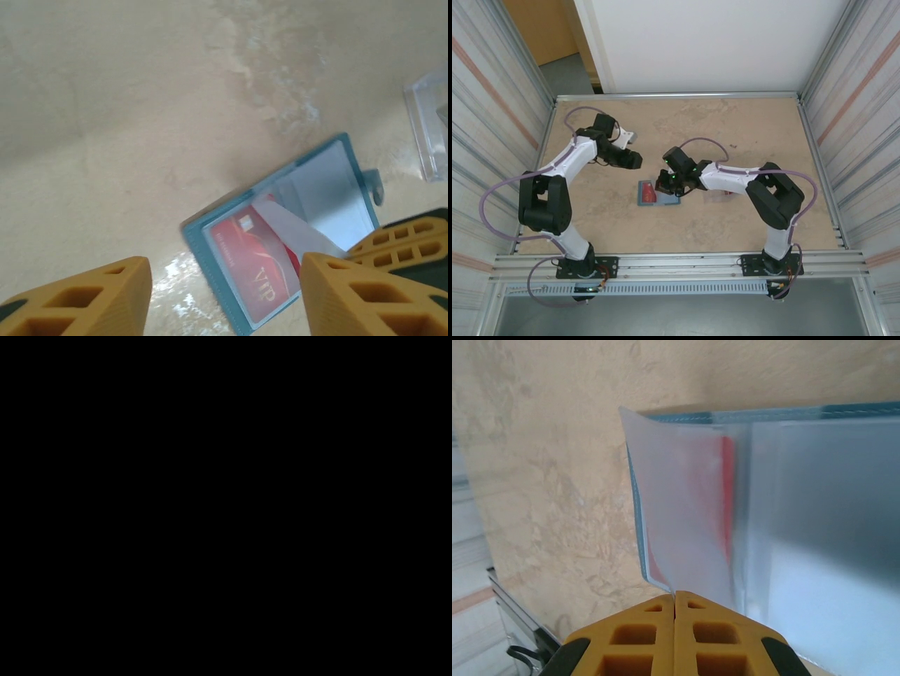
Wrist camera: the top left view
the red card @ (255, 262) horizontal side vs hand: Right.
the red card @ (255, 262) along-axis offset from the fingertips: 0.09 meters.
